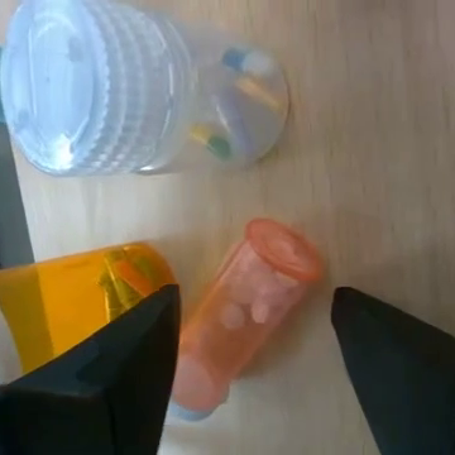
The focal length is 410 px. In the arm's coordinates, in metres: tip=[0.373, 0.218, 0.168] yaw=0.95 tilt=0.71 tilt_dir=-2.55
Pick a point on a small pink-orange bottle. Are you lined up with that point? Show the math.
Small pink-orange bottle: at (245, 310)
Spot straight below the gripper: (261, 302)
Offset right in the image: about -0.002 m
Offset up in the image: about -0.001 m
Image right, in the arm's axes = (cos(yaw), sin(yaw)) = (cos(0.95), sin(0.95)) = (0.582, 0.813)
Image up, in the arm's axes = (-sin(yaw), cos(yaw)) = (-0.813, 0.582)
Move = offset right * image right + offset up * image up = -0.002 * (0.582, 0.813) + (-0.001) * (-0.813, 0.582) = (0.000, -0.002) m
Goal = tip + move = (0.373, 0.218) + (0.000, -0.002) = (0.373, 0.216) m
Distance to move = sqrt(0.000^2 + (-0.002)^2) = 0.002 m
Lined up (within 0.02 m)? 0.002 < 0.02, so yes
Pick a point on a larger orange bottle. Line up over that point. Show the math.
Larger orange bottle: at (49, 315)
Spot straight below the gripper: (261, 302)
Offset right in the image: about -0.047 m
Offset up in the image: about -0.004 m
Image right, in the arm's axes = (cos(yaw), sin(yaw)) = (cos(0.95), sin(0.95)) = (0.582, 0.813)
Image up, in the arm's axes = (-sin(yaw), cos(yaw)) = (-0.813, 0.582)
Move = offset right * image right + offset up * image up = -0.047 * (0.582, 0.813) + (-0.004) * (-0.813, 0.582) = (-0.024, -0.041) m
Goal = tip + move = (0.373, 0.218) + (-0.024, -0.041) = (0.349, 0.177) m
Distance to move = sqrt((-0.024)^2 + (-0.041)^2) = 0.048 m
Already lined up (within 0.02 m)? 0.048 >= 0.02, so no
